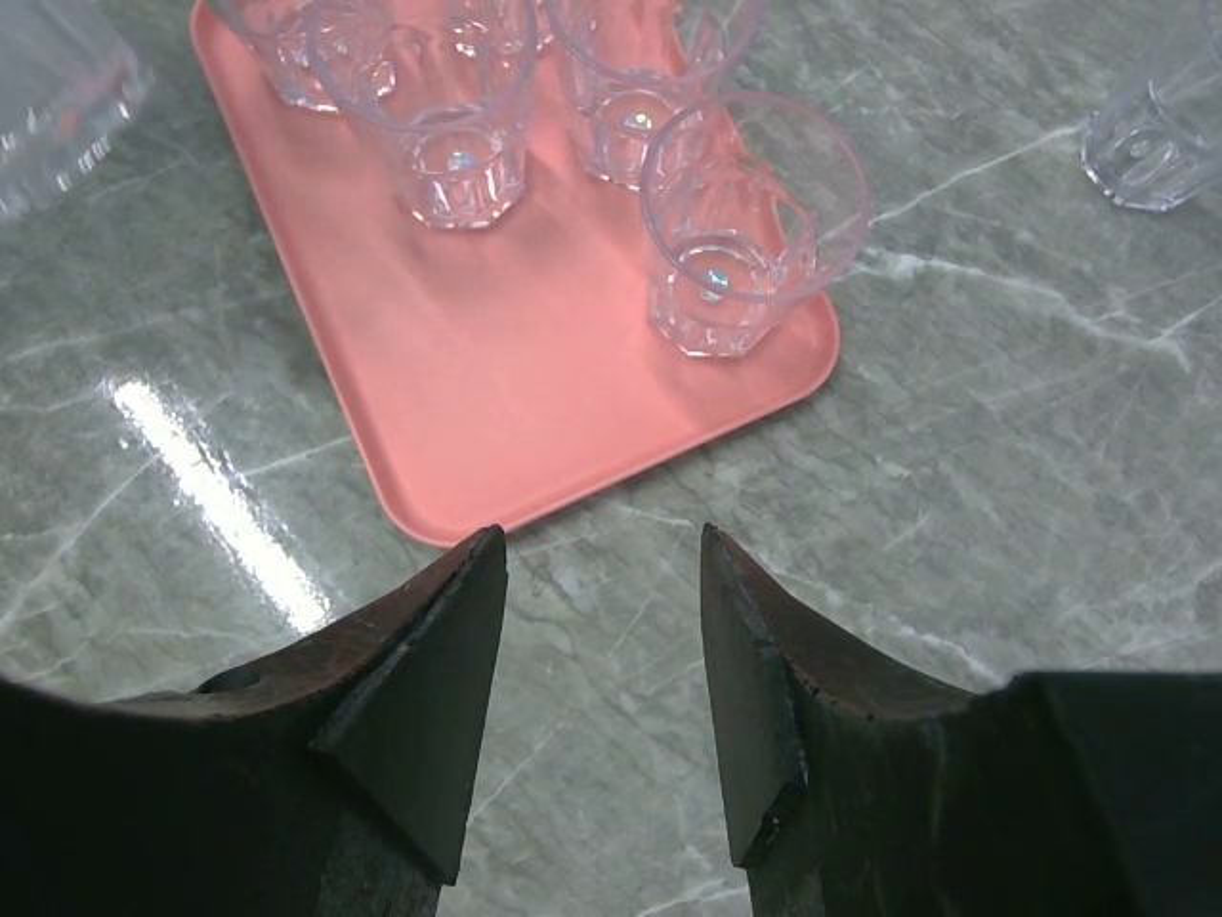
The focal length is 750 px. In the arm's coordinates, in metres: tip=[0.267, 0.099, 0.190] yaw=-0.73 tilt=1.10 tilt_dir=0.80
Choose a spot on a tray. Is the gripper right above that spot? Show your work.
Tray: pixel (518, 365)
Spot straight below the gripper: (589, 589)
Error right in the image ≈ -0.034 m
Error up in the image ≈ 0.100 m
Image right, in the arm's axes = (cos(yaw), sin(yaw)) = (cos(-0.73), sin(-0.73)) = (0.745, -0.667)
Image up, in the arm's axes = (-sin(yaw), cos(yaw)) = (0.667, 0.745)
Move = error right × image right + error up × image up = -0.034 × (0.745, -0.667) + 0.100 × (0.667, 0.745) = (0.041, 0.097) m
Goal = tip + move = (0.267, 0.099) + (0.041, 0.097) = (0.308, 0.196) m
Distance to move = √(0.041² + 0.097²) = 0.105 m
Lined up (within 0.02 m)? 0.105 ≥ 0.02, so no
